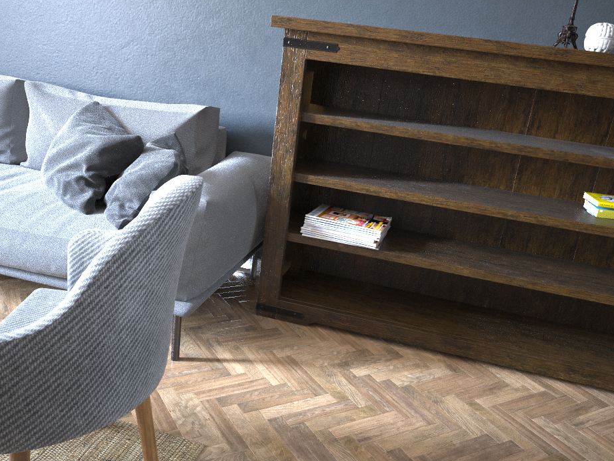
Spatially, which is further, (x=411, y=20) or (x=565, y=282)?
(x=411, y=20)

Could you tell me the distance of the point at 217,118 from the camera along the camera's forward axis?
2513mm

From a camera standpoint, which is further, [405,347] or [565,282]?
[405,347]

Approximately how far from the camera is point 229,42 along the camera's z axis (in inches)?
102

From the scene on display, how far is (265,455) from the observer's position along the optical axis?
1635 mm

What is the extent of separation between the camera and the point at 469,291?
259 cm

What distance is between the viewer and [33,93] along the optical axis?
253 cm

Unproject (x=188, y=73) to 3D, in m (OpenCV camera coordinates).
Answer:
(-0.54, -0.72, 2.69)

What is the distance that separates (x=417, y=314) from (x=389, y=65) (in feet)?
3.30

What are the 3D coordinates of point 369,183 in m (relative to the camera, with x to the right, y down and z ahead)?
(0.24, -0.18, 2.26)

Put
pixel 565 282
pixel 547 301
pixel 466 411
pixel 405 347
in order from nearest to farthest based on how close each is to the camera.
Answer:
pixel 466 411 → pixel 565 282 → pixel 405 347 → pixel 547 301

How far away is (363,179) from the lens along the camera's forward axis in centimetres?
232

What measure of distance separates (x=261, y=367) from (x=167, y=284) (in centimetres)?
98

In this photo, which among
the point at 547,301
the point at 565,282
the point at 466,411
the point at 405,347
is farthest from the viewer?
the point at 547,301

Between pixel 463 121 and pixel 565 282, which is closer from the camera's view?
pixel 565 282

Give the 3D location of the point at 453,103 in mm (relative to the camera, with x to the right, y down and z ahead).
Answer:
(591, -510, 2397)

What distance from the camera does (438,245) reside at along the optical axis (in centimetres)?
242

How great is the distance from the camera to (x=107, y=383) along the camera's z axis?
1096mm

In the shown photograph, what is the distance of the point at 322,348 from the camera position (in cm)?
225

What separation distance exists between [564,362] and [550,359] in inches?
1.9

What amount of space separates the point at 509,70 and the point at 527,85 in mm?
78

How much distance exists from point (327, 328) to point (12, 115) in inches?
66.3

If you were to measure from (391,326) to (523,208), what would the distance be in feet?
2.17
